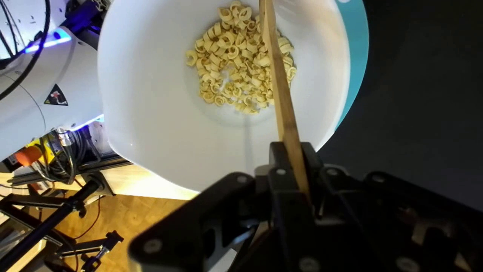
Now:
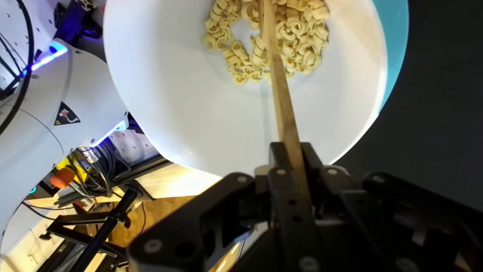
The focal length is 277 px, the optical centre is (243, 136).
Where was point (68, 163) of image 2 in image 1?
[38, 142]
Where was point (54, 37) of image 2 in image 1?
[60, 25]
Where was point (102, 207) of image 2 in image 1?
[56, 193]
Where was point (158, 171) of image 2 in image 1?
[125, 167]
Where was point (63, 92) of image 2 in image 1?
[59, 76]
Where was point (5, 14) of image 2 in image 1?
out of view
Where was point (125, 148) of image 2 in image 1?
[98, 139]
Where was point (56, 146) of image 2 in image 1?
[40, 122]
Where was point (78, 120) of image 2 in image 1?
[66, 103]
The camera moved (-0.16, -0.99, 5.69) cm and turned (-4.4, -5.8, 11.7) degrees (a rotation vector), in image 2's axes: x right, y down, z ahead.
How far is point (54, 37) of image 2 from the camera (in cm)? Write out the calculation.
Same point in image 1: (60, 25)
Lens distortion: small
Corrected for the turn = (60, 25) rotated by (4.4, 5.8, -11.7) degrees = (74, 43)
Disparity in x = 74 - 54 = 20 px
Pixels from centre = 74 - 243 = -169 px
Depth = (focal length · move right - pixels from centre · move ahead) / disparity = (277 · (-0.16) - (-169) · 5.69) / 20 = (-44.32 - (-961.61)) / 20 = 917.29 / 20 = 45.9 cm
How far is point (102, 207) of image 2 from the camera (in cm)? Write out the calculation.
Same point in image 1: (56, 193)
Lens distortion: small
Corrected for the turn = (56, 193) rotated by (4.4, 5.8, -11.7) degrees = (109, 200)
Disparity in x = 109 - 102 = 7 px, too small to triangulate
Estimated depth ≈ 88.3 cm
